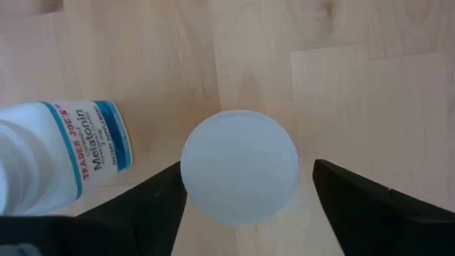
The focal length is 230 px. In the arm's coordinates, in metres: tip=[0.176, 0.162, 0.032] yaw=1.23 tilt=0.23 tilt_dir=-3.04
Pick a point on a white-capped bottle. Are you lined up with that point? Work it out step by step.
White-capped bottle: at (239, 167)
Going straight down, the gripper lands at: (250, 168)
Gap right in the picture ≈ -0.004 m
Gap up in the picture ≈ 0.007 m
Picture right, in the arm's axes = (cos(yaw), sin(yaw)) = (cos(1.23), sin(1.23)) = (0.334, 0.942)
Picture up, in the arm's axes = (-sin(yaw), cos(yaw)) = (-0.942, 0.334)
Move = gap right × picture right + gap up × picture up = -0.004 × (0.334, 0.942) + 0.007 × (-0.942, 0.334) = (-0.008, -0.001) m
Target = tip + move = (0.176, 0.162) + (-0.008, -0.001) = (0.168, 0.161) m
Distance to move = √((-0.008)² + (-0.001)²) = 0.008 m
Lined up (within 0.02 m)? 0.008 < 0.02, so yes
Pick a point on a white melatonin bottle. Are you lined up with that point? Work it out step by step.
White melatonin bottle: at (60, 152)
Going straight down, the gripper lands at: (250, 168)
Gap right in the picture ≈ -0.080 m
Gap up in the picture ≈ 0.010 m
Picture right, in the arm's axes = (cos(yaw), sin(yaw)) = (cos(1.23), sin(1.23)) = (0.334, 0.942)
Picture up, in the arm's axes = (-sin(yaw), cos(yaw)) = (-0.942, 0.334)
Move = gap right × picture right + gap up × picture up = -0.080 × (0.334, 0.942) + 0.010 × (-0.942, 0.334) = (-0.036, -0.072) m
Target = tip + move = (0.176, 0.162) + (-0.036, -0.072) = (0.140, 0.090) m
Distance to move = √((-0.036)² + (-0.072)²) = 0.080 m
Lined up (within 0.02 m)? 0.080 ≥ 0.02, so no
